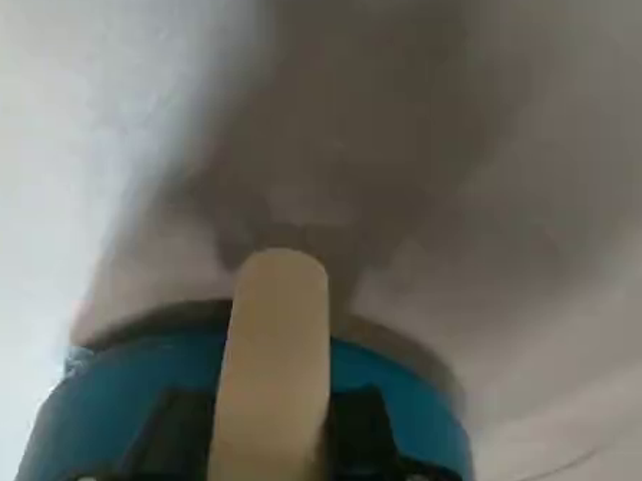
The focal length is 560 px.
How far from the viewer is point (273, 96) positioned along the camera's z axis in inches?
6.72

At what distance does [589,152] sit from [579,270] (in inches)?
2.39

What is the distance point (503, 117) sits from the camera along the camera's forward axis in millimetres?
175

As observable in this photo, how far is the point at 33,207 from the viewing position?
0.205 m

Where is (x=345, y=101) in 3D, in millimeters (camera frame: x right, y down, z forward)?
(7, -43, 172)

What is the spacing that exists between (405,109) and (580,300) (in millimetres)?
127

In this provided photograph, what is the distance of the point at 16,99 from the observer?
0.172 m

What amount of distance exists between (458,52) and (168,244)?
12.9 cm

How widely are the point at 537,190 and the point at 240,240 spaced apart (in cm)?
11.1

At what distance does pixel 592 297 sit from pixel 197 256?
167 mm

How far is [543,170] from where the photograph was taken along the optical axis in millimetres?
190

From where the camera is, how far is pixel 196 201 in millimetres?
202

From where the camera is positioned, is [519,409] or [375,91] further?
[519,409]

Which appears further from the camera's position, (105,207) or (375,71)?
(105,207)

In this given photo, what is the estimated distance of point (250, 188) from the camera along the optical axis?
198mm

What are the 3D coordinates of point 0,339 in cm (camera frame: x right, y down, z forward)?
(-15.8, 4.9, 26.8)

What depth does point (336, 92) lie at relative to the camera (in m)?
0.170

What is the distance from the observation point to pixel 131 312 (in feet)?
0.823

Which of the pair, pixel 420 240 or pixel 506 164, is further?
pixel 420 240

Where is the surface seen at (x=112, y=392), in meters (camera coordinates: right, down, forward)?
(-0.085, 0.062, 0.224)

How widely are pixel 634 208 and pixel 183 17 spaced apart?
0.167 m

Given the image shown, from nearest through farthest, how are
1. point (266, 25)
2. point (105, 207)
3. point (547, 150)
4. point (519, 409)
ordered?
point (266, 25) < point (547, 150) < point (105, 207) < point (519, 409)

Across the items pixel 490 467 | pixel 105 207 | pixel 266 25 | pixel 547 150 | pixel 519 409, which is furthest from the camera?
pixel 490 467
